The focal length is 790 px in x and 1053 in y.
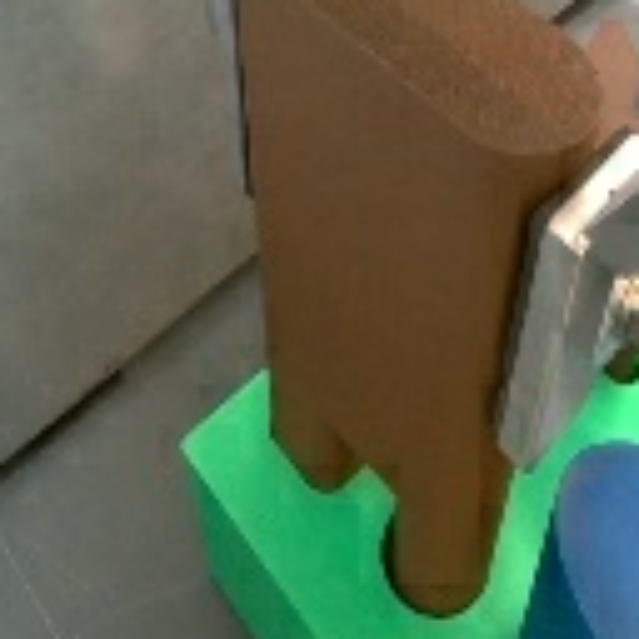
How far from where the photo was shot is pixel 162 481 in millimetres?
260

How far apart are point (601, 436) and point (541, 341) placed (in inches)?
3.83

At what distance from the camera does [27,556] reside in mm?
247

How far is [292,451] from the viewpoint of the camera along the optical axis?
0.198 meters

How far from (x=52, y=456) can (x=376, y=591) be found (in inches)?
5.39

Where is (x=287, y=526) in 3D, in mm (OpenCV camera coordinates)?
(-8, 39, 191)

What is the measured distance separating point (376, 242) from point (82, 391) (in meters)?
0.170

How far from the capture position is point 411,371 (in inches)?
5.61

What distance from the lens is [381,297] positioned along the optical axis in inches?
5.52

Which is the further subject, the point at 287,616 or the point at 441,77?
the point at 287,616

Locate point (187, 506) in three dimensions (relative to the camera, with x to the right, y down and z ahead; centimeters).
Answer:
(-4.3, 4.6, 25.4)

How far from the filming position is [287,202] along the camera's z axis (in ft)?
0.502

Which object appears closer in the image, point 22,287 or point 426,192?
point 426,192

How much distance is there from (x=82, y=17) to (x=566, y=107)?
21.2 cm

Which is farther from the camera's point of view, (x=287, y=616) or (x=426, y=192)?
(x=287, y=616)

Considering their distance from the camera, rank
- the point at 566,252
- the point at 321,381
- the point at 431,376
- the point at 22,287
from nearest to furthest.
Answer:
the point at 566,252, the point at 431,376, the point at 321,381, the point at 22,287

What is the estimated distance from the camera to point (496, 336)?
0.125 m

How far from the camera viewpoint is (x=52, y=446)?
0.270m

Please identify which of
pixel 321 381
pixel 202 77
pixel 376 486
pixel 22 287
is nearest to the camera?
pixel 321 381

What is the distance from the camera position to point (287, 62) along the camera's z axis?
13.5 cm

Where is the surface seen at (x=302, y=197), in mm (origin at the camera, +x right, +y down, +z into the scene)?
(-3, -17, 148)

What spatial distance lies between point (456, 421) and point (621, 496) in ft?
0.112
